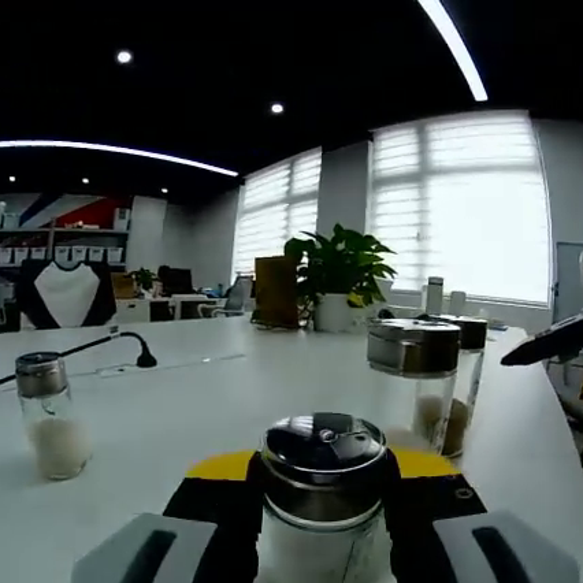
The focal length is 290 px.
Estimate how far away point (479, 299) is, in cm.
205.5
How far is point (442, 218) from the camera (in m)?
2.221
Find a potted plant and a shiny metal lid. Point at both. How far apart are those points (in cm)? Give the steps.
Potted plant: pixel (341, 266), depth ≈ 91.0 cm
Shiny metal lid: pixel (405, 348), depth ≈ 13.9 cm
Gap in the image plane ≈ 20.2 cm
Depth gap = 91.0 − 13.9 = 77.1 cm
Distance = √(gap in the image plane² + depth gap²) = √(20.2² + 77.1²) = 79.7 cm
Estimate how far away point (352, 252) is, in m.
0.932
